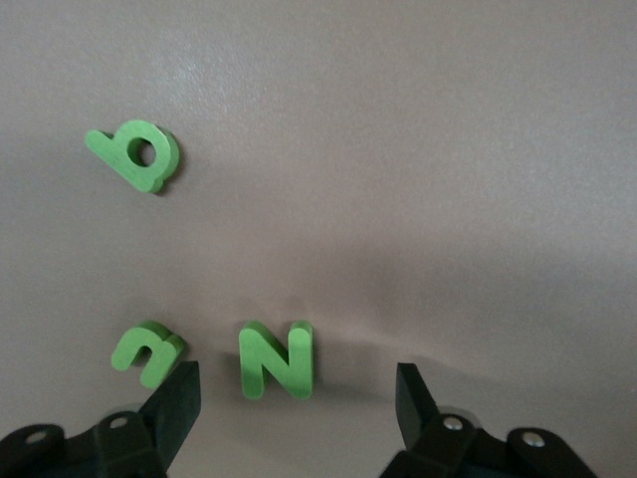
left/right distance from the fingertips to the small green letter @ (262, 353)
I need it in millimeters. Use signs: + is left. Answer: +14
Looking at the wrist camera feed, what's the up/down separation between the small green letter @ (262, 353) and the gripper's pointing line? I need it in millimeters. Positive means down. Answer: -18
